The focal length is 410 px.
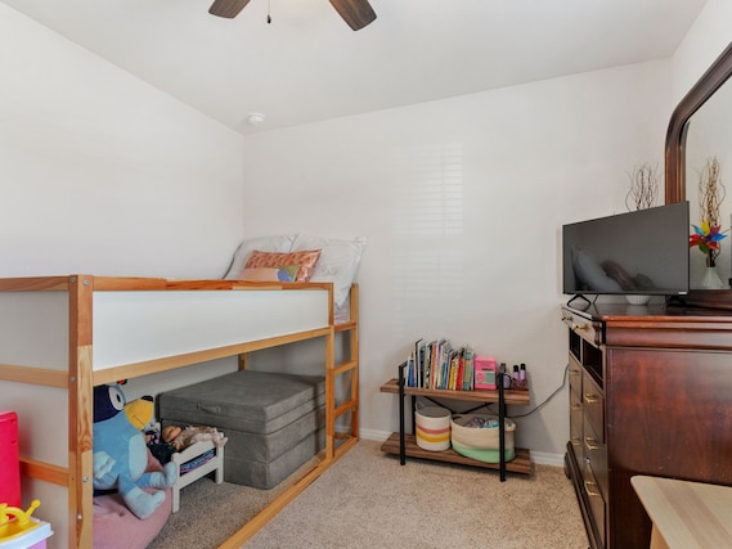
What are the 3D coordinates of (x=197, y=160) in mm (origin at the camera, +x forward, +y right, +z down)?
(2819, -1178, -799)

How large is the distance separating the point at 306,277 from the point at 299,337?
60cm

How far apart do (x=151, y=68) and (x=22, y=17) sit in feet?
1.89

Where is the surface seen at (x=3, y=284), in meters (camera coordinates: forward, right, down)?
(1.13, -1.03, 0.03)

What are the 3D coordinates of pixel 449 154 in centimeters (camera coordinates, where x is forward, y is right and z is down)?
(264, 54, -77)

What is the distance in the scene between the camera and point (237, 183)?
319 cm

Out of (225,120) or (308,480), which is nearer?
(308,480)

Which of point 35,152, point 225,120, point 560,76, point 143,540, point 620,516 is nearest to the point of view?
point 620,516

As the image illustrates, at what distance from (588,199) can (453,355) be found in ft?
3.88

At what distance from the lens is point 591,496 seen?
5.02 feet

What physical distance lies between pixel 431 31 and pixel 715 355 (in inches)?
68.7

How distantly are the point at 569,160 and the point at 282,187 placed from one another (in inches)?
77.2

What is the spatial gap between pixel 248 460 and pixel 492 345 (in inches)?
60.4

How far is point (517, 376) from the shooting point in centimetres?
235

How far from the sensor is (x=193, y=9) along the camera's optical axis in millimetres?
1789

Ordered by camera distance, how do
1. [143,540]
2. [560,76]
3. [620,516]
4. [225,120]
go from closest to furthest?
1. [620,516]
2. [143,540]
3. [560,76]
4. [225,120]

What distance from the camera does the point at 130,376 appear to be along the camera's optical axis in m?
1.17

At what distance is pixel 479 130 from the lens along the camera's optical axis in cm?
258

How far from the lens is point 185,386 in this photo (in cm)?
254

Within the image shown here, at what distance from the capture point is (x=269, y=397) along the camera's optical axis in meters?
2.21

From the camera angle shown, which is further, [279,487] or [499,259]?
[499,259]

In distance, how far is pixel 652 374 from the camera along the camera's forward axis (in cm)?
121

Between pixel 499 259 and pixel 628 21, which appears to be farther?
pixel 499 259
